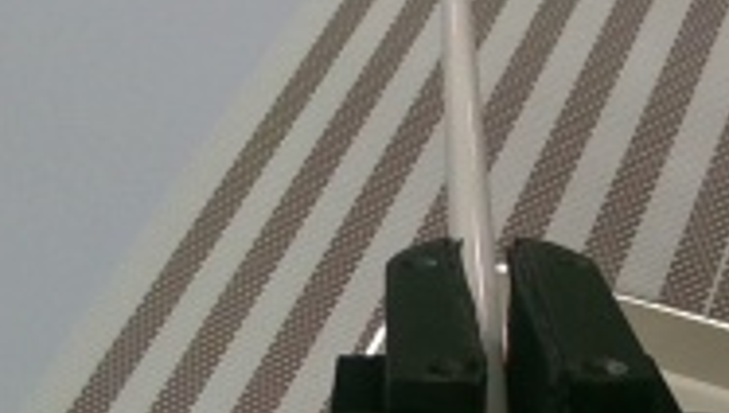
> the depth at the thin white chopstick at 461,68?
0.140 m
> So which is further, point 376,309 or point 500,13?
point 500,13
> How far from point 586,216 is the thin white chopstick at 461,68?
0.100 m
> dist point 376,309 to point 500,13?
0.112 m
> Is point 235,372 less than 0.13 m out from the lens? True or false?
false
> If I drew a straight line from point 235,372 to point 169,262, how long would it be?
0.046 m
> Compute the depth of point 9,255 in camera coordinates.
0.275 m
